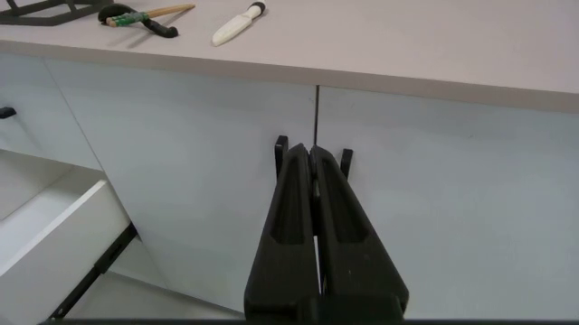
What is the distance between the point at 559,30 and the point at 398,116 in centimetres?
25.1

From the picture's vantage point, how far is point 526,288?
43.0 cm

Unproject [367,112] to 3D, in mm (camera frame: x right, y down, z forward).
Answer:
(90, -56, 326)

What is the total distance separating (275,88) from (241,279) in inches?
19.07

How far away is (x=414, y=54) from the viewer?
1.090 ft

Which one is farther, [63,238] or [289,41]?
[63,238]

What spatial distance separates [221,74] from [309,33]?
0.15 meters

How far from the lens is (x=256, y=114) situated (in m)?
0.37

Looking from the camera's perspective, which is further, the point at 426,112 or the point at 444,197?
the point at 444,197

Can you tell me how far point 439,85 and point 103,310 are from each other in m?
1.03

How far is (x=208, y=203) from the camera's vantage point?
516 millimetres

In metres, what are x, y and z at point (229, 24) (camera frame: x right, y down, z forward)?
(-0.077, -0.185, 0.392)

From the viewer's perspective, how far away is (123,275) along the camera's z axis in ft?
3.05

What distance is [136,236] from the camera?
69.1cm

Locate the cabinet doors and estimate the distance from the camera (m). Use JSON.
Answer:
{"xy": [182, 162], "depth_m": 0.465}

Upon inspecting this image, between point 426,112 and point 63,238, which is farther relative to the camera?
point 63,238

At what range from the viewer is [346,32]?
0.40m

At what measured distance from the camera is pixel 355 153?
14.38 inches
